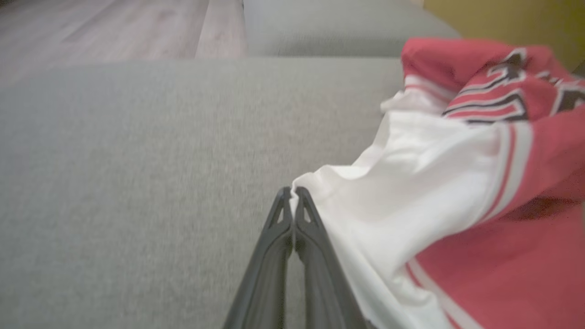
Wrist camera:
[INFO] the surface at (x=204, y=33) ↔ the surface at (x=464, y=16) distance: 1288 mm
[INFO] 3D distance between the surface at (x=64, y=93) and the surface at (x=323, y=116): 264 mm
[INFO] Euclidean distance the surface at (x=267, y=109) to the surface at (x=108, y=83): 182 mm
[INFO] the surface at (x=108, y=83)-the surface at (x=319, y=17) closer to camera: the surface at (x=108, y=83)
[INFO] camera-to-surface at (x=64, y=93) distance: 217 mm
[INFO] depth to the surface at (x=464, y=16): 621 mm
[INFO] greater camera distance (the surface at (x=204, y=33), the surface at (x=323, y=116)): the surface at (x=204, y=33)
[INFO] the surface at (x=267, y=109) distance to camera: 203 mm
